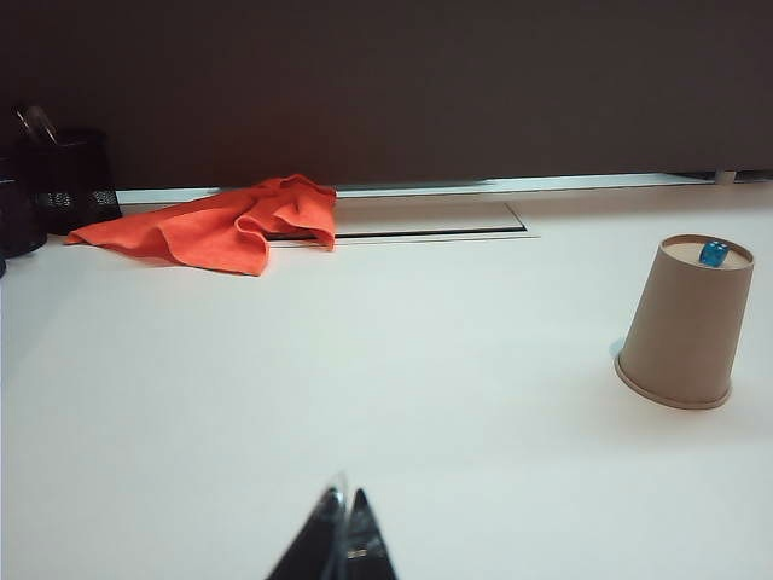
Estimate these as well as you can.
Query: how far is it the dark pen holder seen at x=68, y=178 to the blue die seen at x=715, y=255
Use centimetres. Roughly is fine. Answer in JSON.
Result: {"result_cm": 61}
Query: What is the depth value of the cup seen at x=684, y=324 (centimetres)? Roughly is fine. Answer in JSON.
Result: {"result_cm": 33}
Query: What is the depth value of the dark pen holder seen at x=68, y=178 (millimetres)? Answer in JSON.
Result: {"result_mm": 591}
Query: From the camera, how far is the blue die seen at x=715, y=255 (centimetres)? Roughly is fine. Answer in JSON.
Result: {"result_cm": 33}
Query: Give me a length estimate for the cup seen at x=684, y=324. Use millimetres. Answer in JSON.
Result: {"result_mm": 112}
